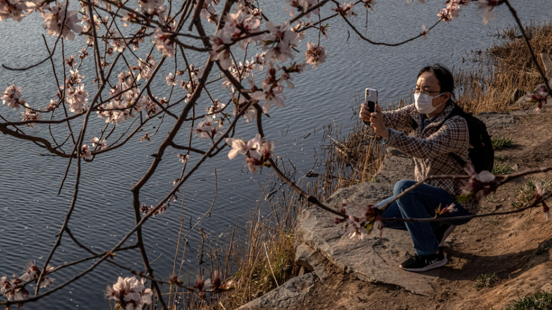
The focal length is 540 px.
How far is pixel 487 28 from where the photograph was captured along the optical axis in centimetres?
1207

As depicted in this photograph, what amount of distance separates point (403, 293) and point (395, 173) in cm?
196

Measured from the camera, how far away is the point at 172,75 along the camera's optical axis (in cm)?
369

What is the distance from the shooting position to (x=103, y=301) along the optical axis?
422 centimetres

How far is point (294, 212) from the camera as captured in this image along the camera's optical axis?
517 centimetres

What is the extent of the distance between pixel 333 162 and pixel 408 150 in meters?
3.61

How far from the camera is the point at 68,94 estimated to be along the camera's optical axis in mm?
3398

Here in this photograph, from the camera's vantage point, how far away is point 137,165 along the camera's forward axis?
19.5ft

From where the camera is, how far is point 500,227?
375 cm

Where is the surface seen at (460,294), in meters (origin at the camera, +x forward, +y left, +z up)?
(2.98, -1.02, -0.77)

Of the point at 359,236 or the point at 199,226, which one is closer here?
the point at 359,236

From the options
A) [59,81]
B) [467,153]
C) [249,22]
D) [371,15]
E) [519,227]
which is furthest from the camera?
[371,15]

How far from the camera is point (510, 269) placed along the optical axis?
3.08 m

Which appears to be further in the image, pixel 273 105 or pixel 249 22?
pixel 273 105

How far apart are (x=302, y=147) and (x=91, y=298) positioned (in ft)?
10.8

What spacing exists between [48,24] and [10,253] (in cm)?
322

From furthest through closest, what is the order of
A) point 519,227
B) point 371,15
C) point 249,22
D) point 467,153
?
point 371,15 > point 519,227 > point 467,153 > point 249,22

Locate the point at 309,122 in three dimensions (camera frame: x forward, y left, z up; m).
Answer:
(7.31, -0.45, 0.44)

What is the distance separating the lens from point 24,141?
650cm

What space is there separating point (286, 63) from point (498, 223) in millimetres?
4855

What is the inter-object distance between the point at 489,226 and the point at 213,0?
244cm

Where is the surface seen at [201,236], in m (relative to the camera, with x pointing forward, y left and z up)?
(5.00, 0.69, -0.75)

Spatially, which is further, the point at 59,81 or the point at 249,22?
the point at 59,81
